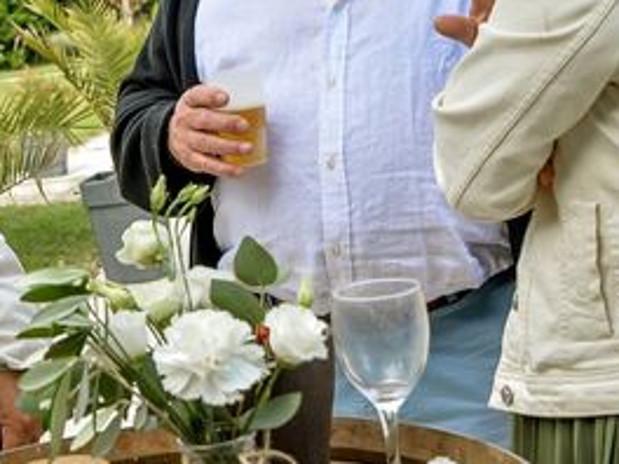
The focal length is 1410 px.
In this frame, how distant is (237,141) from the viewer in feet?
7.80

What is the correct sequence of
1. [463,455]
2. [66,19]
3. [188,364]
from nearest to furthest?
[188,364] → [463,455] → [66,19]

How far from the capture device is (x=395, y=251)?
2.45 metres

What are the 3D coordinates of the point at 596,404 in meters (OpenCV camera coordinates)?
(0.37, 0.22, 1.86)

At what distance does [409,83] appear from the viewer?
97.5 inches

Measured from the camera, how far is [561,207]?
6.13 ft

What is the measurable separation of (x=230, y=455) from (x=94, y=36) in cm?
586

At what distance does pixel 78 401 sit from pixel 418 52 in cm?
122

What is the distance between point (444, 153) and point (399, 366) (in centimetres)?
43

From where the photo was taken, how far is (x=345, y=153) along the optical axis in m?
2.46

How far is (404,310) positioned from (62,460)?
39 centimetres

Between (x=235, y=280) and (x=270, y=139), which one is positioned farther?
(x=270, y=139)

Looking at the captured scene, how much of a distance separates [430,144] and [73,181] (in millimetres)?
10590

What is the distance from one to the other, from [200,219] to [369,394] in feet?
3.74

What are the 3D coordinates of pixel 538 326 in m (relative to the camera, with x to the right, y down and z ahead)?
(0.30, 0.12, 1.89)

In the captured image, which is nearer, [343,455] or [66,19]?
[343,455]

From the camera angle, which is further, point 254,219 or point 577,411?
point 254,219

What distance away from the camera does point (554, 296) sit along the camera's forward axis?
186 centimetres

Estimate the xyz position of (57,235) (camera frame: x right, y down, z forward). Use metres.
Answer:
(-1.86, 0.03, 10.30)

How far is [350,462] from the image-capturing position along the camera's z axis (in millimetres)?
1774

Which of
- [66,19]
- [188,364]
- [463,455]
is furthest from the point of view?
[66,19]

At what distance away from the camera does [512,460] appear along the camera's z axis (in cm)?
155

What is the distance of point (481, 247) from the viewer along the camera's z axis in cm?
246
